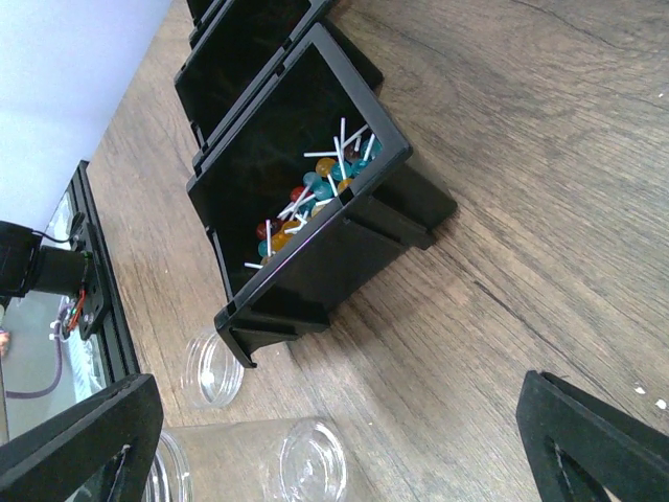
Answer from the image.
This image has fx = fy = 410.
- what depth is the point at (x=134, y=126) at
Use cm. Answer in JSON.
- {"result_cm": 62.3}
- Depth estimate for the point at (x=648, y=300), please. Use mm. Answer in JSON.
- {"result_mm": 167}
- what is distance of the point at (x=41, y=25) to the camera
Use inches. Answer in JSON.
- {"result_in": 24.9}
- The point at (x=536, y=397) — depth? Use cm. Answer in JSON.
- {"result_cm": 8.7}
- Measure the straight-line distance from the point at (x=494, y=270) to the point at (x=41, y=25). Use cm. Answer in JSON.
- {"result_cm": 77.5}
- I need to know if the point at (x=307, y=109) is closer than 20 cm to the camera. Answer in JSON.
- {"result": false}
